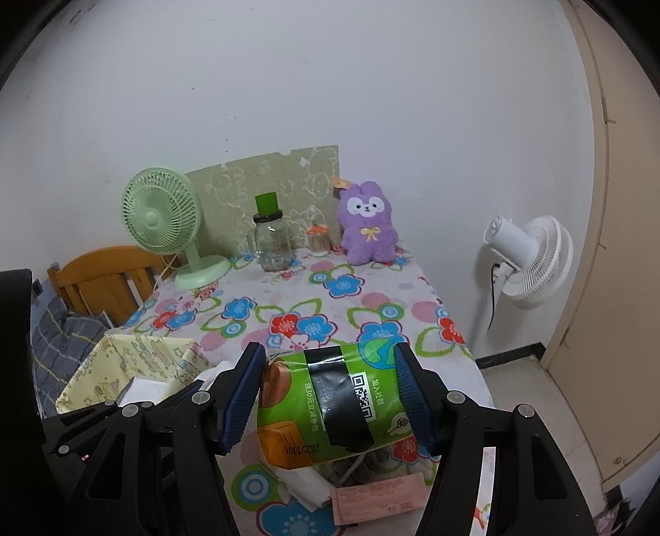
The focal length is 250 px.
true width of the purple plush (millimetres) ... 117
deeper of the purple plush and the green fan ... purple plush
